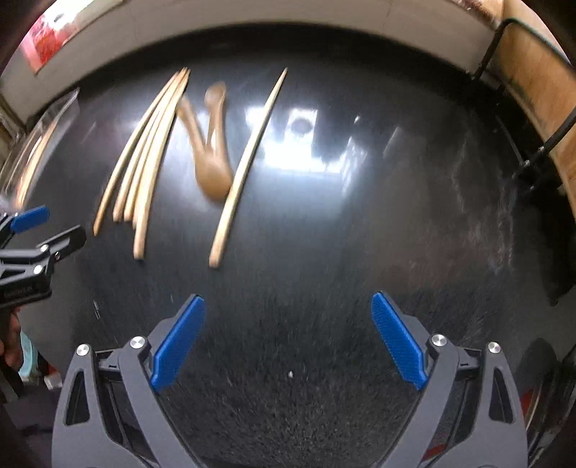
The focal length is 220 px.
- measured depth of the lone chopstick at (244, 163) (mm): 169
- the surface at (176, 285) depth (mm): 136
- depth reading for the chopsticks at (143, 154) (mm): 171
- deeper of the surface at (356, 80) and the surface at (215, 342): surface at (356, 80)
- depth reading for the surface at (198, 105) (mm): 202
